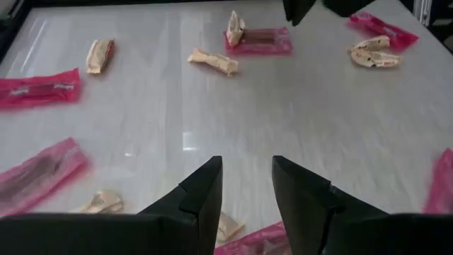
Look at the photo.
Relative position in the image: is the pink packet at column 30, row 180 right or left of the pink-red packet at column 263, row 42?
left
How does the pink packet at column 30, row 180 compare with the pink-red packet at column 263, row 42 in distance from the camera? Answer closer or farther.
closer
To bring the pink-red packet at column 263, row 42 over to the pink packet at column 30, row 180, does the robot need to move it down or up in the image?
down
